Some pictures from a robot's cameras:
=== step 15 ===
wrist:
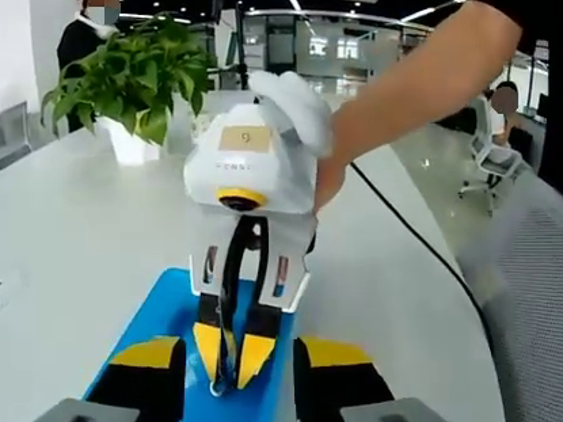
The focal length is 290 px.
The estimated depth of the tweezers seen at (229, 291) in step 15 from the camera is seven inches.
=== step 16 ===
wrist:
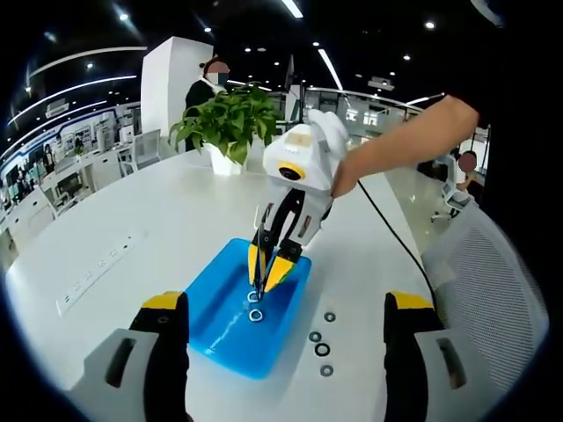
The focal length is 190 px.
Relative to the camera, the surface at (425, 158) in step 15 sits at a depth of one hundred nineteen inches.
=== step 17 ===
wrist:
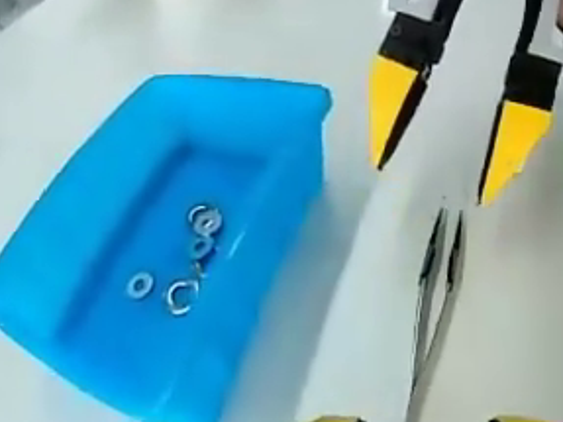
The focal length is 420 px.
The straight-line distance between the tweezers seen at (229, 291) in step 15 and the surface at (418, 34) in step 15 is two hundred fifty-six inches.
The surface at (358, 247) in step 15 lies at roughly fifteen inches from the camera.
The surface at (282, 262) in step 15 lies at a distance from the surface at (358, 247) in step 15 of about eight inches.
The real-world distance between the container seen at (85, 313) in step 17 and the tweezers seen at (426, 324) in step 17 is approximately seven inches.
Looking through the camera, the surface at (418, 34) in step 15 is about one hundred eighty-three inches away.
